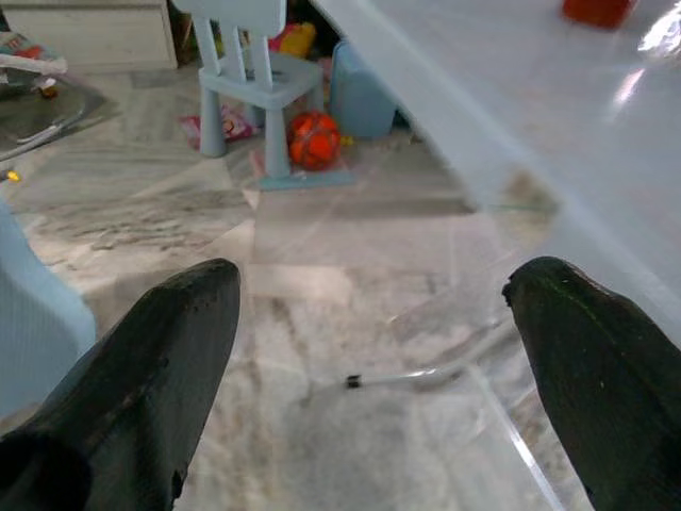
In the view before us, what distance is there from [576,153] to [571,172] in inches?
0.74

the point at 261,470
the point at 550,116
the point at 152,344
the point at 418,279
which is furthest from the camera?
the point at 418,279

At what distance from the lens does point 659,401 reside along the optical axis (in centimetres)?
5.8

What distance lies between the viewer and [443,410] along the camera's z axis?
885mm

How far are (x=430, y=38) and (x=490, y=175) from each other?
0.12 meters

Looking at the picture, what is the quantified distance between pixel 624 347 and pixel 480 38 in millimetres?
286

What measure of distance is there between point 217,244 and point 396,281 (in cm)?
48.2

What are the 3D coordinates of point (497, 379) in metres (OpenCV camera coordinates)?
(0.351, 0.286, 0.941)

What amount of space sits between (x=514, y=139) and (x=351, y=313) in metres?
0.85

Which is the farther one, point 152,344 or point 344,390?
point 344,390

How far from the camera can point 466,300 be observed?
108.8 centimetres

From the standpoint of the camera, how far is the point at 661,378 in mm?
60

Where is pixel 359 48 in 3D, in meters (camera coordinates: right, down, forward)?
(0.017, -0.160, 0.342)

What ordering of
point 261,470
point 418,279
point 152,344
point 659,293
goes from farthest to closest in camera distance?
point 418,279, point 261,470, point 659,293, point 152,344

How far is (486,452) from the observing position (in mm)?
835

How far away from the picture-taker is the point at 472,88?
23.7 centimetres

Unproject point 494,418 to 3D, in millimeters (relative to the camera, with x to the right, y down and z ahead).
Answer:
(321, 348, 878)

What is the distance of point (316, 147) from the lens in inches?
51.57

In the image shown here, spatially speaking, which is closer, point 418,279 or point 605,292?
point 605,292

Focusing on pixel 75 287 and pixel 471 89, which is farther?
pixel 75 287

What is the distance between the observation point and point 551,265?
0.300ft

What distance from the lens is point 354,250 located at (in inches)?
46.35

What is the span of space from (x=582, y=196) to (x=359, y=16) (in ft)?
0.81
